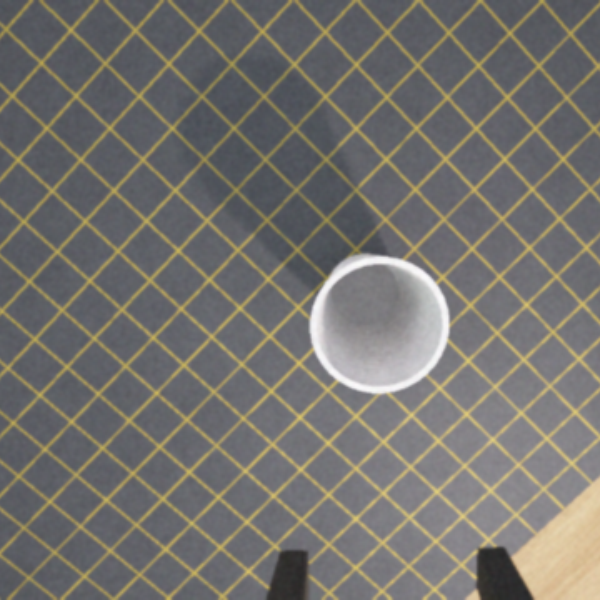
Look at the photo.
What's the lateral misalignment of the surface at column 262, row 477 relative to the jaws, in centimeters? 7 centimeters left
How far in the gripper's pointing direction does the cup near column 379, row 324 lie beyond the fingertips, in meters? 0.32 meters
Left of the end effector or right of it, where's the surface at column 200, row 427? left
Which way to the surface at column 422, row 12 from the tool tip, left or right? right
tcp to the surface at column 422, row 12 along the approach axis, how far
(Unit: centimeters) 33 centimeters
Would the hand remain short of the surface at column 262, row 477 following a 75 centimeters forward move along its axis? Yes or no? no
